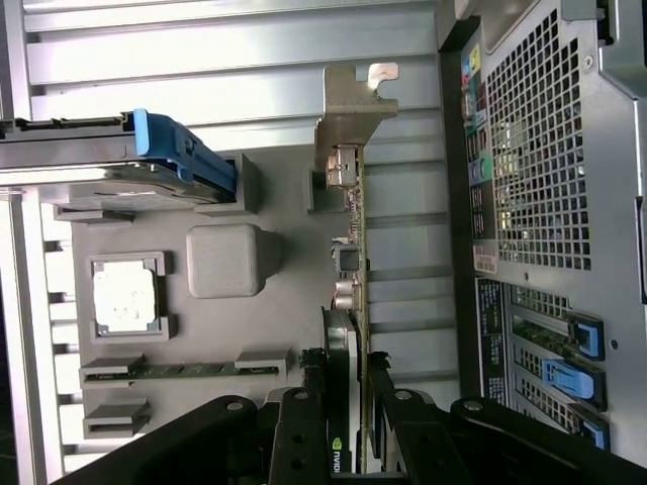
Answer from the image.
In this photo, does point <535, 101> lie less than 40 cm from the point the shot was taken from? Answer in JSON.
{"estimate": true}
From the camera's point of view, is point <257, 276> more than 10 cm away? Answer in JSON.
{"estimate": true}
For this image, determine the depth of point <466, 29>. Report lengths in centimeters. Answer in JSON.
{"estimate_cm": 25.1}
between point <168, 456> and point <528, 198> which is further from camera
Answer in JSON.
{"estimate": "point <528, 198>"}
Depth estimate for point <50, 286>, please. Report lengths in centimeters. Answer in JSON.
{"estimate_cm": 30.6}
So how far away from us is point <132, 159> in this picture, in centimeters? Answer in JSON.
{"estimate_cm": 14.5}
